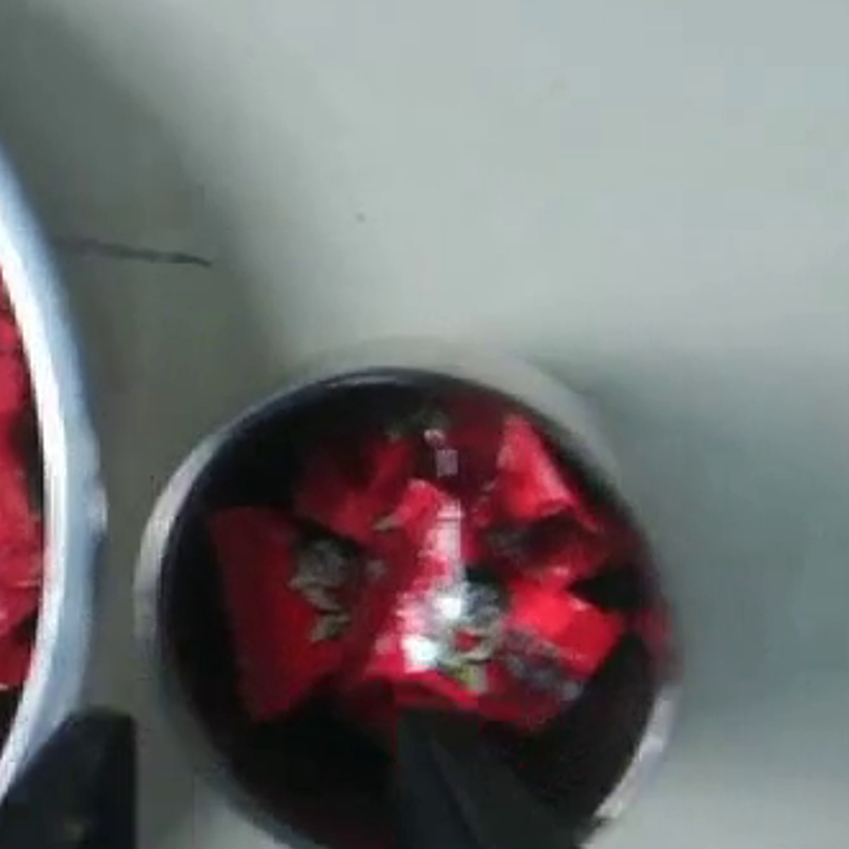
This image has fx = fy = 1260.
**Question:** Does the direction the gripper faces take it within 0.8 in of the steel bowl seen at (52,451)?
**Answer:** Nope.

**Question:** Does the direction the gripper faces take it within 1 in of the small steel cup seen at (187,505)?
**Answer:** Yep.

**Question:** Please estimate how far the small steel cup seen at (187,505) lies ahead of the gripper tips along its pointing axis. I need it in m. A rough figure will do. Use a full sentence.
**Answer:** Along the gripper's pointing direction, the small steel cup seen at (187,505) lies ahead of the fingertips by 0.05 m.

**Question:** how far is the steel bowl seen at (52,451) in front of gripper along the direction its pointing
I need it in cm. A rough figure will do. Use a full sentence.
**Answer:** In the gripper's forward direction, the gap from the tips to the steel bowl seen at (52,451) measures 9 cm.

